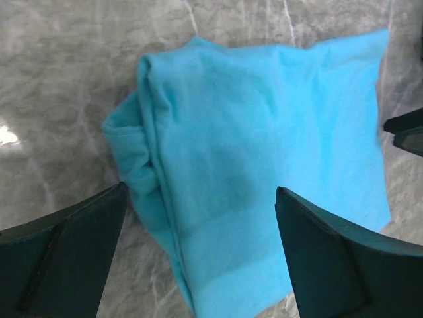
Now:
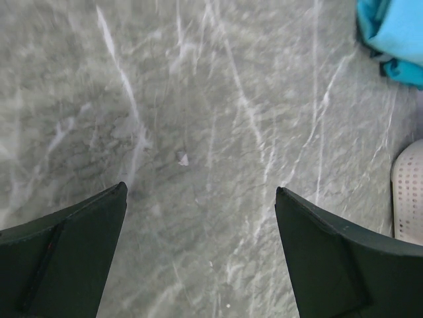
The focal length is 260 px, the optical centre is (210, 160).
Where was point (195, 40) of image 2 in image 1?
hidden
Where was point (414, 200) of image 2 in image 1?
out of view
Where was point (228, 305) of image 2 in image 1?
out of view
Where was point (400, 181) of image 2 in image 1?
out of view
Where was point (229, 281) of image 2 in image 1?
[286, 308]
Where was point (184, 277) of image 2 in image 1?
hidden
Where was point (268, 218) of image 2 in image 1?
hidden
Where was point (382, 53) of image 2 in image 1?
out of view
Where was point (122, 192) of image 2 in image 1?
on the gripper
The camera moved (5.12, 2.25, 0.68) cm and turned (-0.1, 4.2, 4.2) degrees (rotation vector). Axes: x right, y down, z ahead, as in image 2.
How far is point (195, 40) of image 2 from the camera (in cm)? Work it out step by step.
Match in image 1: hidden, so can't triangulate
Depth by eye ≈ 22.4 cm
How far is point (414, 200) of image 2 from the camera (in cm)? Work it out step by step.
Match in image 1: out of view, so can't triangulate
Depth by eye ≈ 45.9 cm
